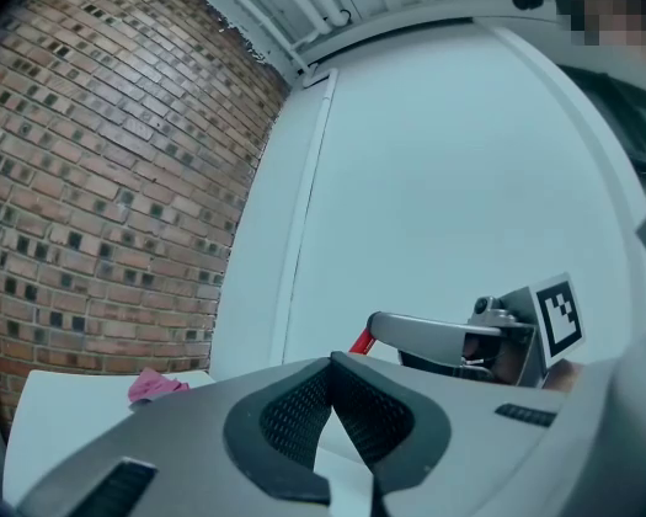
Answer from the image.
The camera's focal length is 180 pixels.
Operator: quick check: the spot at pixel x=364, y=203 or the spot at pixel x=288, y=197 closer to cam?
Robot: The spot at pixel x=364, y=203.
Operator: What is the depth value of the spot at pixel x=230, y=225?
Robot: 78.3 centimeters.
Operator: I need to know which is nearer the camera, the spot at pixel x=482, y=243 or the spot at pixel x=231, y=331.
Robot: The spot at pixel x=482, y=243.
